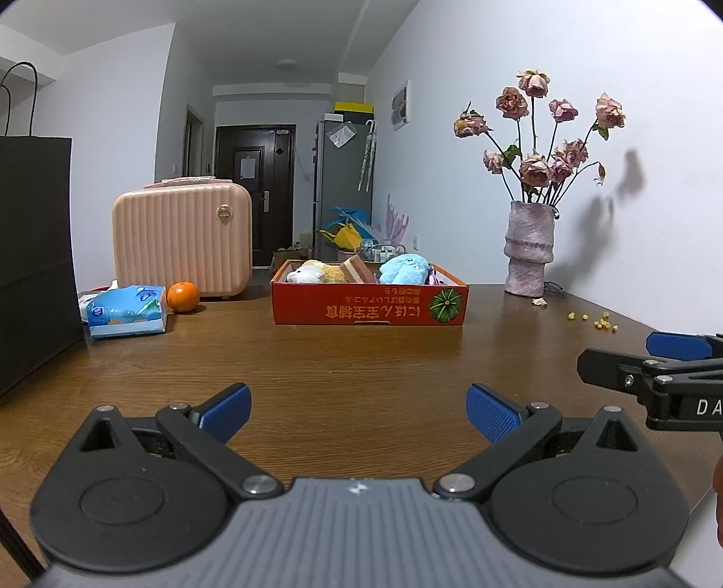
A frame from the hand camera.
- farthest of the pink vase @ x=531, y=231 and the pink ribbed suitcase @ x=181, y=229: the pink vase
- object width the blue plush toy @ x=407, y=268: 90 millimetres
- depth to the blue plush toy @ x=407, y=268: 576 millimetres
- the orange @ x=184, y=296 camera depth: 561 millimetres
